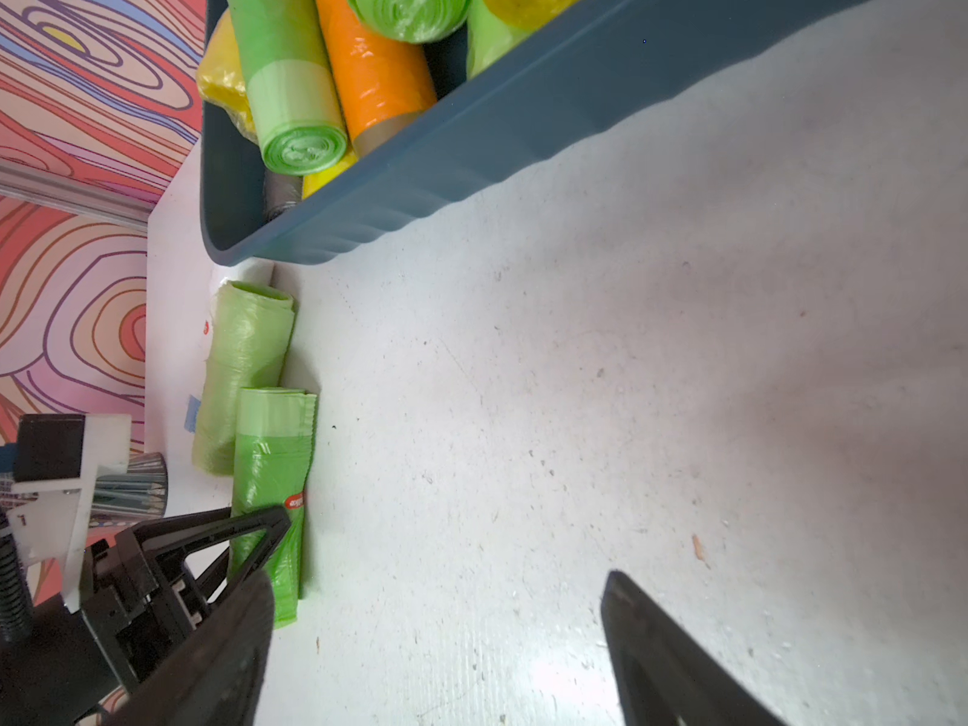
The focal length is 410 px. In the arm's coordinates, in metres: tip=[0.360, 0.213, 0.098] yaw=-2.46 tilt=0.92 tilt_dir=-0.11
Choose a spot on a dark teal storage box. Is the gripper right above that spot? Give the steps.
Dark teal storage box: pixel (503, 138)
Going straight down, the gripper lands at: (588, 528)
Error right in the picture ≈ -0.004 m
Error up in the picture ≈ 0.128 m
Picture right, in the arm's axes = (cos(yaw), sin(yaw)) = (cos(-2.46), sin(-2.46)) = (-0.777, -0.630)
Picture up, in the arm's axes = (-sin(yaw), cos(yaw)) = (0.630, -0.777)
Move = error right × picture right + error up × picture up = -0.004 × (-0.777, -0.630) + 0.128 × (0.630, -0.777) = (0.084, -0.097) m
New position = tip + move = (0.360, 0.213) + (0.084, -0.097) = (0.444, 0.116) m
Length of the move = √(0.084² + (-0.097)²) = 0.128 m
Lined up (within 0.02 m)? 0.128 ≥ 0.02, so no
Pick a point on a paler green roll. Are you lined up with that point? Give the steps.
Paler green roll: pixel (246, 371)
Going straight down, the gripper lands at: (588, 528)
Error right in the picture ≈ -0.226 m
Error up in the picture ≈ 0.070 m
Picture right, in the arm's axes = (cos(yaw), sin(yaw)) = (cos(-2.46), sin(-2.46)) = (-0.777, -0.630)
Picture up, in the arm's axes = (-sin(yaw), cos(yaw)) = (0.630, -0.777)
Move = error right × picture right + error up × picture up = -0.226 × (-0.777, -0.630) + 0.070 × (0.630, -0.777) = (0.220, 0.088) m
New position = tip + move = (0.360, 0.213) + (0.220, 0.088) = (0.580, 0.301) m
Length of the move = √(0.220² + 0.088²) = 0.237 m
Lined up (within 0.02 m)? 0.237 ≥ 0.02, so no
